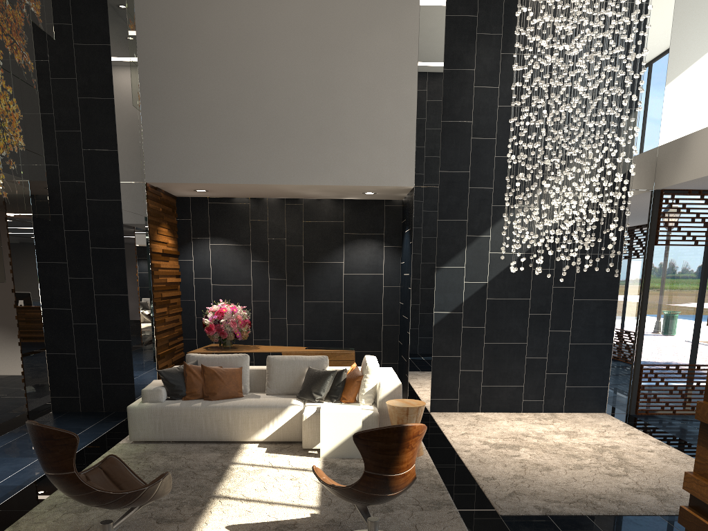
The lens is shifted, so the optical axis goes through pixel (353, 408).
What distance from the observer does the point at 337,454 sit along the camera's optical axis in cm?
579

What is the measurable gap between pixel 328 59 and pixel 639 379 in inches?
216

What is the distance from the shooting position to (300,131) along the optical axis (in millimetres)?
7016

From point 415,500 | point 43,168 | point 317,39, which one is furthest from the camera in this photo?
point 317,39

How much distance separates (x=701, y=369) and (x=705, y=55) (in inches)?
146

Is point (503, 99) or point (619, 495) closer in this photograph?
point (619, 495)

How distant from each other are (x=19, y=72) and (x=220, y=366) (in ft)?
10.4

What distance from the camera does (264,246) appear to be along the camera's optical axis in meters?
8.54

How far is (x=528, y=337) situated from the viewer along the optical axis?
7.63 m

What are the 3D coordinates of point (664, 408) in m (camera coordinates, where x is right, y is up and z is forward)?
(4.04, 0.00, 7.77)

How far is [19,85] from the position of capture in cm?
510

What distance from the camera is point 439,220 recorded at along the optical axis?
287 inches

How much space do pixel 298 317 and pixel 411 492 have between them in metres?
4.56

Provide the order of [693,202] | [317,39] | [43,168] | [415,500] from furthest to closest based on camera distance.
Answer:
[693,202] → [317,39] → [43,168] → [415,500]

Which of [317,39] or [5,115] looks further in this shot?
[317,39]

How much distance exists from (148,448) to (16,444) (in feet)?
4.64

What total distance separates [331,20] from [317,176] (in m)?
1.68

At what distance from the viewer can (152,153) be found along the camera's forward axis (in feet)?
23.0

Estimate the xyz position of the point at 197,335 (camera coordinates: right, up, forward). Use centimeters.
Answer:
(-231, 108, 878)

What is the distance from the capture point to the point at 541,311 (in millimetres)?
7555

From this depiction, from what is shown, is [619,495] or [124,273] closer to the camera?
[619,495]

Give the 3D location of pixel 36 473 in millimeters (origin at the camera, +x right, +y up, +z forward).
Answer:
(-2819, -574, 5301)

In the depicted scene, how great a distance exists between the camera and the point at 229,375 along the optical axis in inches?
255
